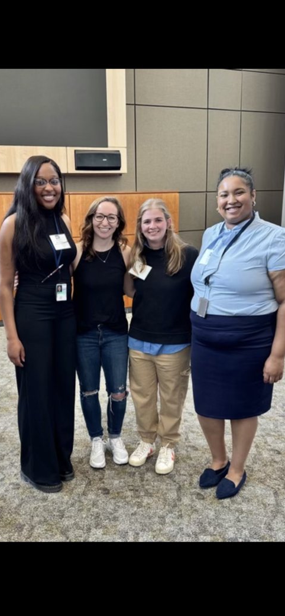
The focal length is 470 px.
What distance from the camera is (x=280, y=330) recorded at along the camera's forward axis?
174 centimetres

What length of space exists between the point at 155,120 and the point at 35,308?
13.2ft

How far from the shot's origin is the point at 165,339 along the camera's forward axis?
2.07 metres

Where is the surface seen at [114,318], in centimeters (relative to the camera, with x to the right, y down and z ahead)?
(-13, 5, 211)

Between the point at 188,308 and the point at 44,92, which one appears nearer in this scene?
the point at 188,308

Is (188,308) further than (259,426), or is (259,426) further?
(259,426)

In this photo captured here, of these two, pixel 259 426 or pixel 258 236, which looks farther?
pixel 259 426

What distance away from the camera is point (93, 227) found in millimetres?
2064

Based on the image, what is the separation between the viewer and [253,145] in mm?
5903

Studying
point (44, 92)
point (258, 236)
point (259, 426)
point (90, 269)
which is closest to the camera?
point (258, 236)

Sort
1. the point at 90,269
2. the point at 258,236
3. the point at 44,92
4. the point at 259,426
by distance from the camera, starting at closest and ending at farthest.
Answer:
the point at 258,236
the point at 90,269
the point at 259,426
the point at 44,92

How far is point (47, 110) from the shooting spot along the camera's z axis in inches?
183

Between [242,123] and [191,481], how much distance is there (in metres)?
4.84

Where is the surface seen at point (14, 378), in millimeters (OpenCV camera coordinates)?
(-950, 526, 3477)

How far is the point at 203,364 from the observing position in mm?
1908

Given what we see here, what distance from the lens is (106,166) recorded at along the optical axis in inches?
193

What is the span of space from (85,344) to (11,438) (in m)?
0.87

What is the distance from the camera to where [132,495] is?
2.05 m

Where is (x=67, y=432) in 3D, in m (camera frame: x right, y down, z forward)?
(-0.34, 0.56, 2.12)

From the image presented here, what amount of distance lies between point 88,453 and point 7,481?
43 cm

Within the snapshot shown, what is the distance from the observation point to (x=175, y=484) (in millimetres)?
2136

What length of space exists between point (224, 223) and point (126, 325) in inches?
26.4

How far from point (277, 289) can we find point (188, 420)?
1359mm
